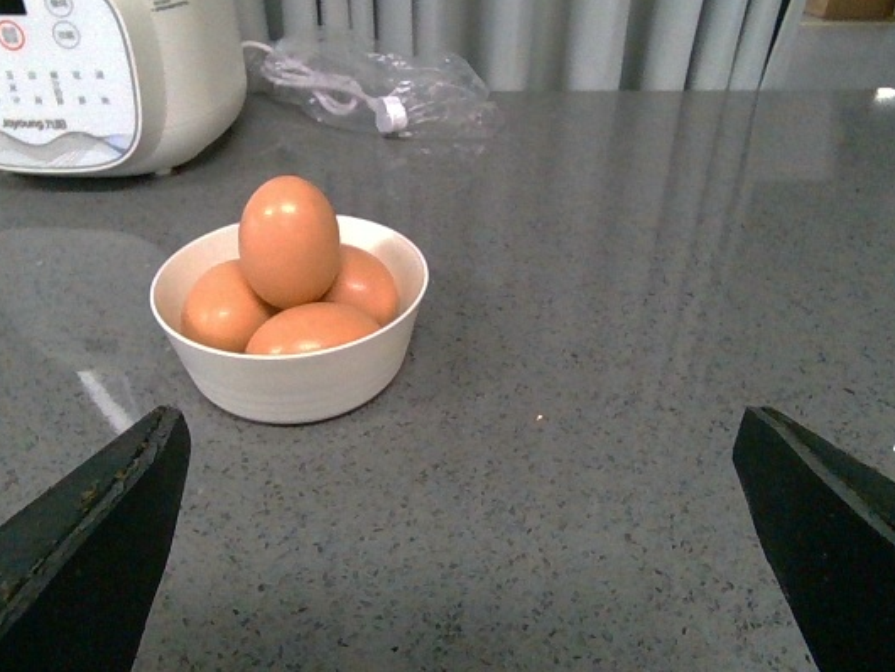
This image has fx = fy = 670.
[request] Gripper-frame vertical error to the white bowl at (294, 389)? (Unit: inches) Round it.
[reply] Down by 4 inches.
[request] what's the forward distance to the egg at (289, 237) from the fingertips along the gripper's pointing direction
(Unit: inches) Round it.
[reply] 6 inches.
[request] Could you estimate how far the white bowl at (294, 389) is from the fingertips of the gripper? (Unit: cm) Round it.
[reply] 16 centimetres.
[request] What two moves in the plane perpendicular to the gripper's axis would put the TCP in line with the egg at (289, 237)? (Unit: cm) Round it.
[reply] Left by 5 centimetres; down by 5 centimetres.
